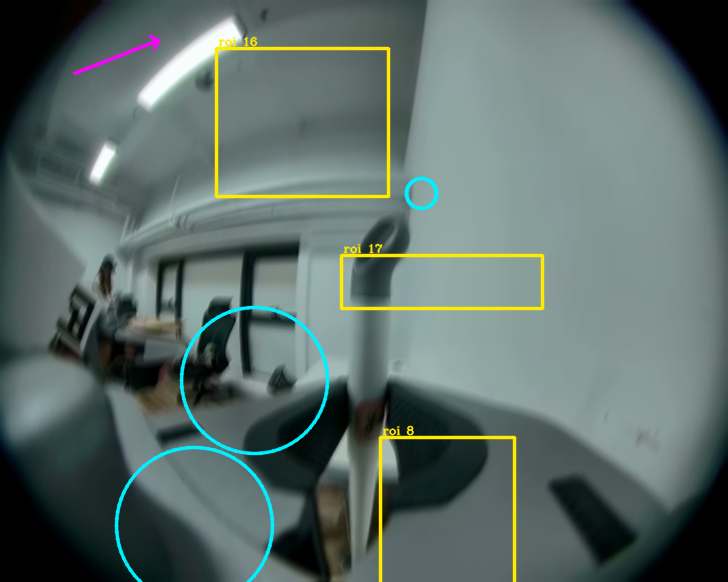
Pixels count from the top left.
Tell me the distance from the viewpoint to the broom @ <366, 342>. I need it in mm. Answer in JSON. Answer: {"value_mm": 87}
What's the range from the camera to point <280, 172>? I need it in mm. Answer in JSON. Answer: {"value_mm": 1624}
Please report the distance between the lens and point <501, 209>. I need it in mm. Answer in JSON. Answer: {"value_mm": 266}
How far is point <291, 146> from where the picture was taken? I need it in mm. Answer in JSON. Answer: {"value_mm": 1628}
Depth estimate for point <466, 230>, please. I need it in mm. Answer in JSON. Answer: {"value_mm": 415}
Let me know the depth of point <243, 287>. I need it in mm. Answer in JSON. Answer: {"value_mm": 1981}
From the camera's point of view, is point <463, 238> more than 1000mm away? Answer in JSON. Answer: {"value": false}
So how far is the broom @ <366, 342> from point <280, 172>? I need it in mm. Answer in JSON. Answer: {"value_mm": 2336}
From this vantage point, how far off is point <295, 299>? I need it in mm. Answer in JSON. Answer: {"value_mm": 1986}
